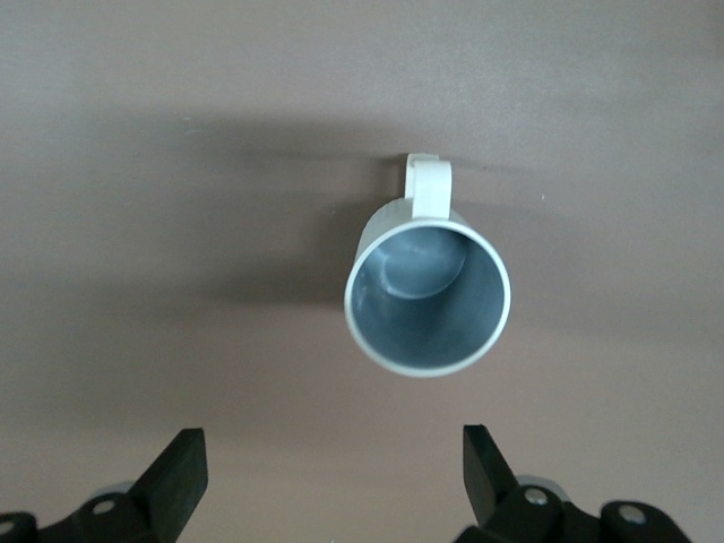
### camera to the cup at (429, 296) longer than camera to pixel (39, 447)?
No.

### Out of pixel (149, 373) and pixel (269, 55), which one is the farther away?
Pixel (149, 373).

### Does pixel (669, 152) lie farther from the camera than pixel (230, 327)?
No.

